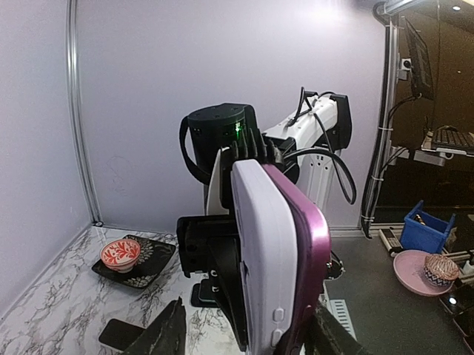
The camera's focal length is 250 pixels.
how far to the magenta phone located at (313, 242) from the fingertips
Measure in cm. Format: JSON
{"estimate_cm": 5}
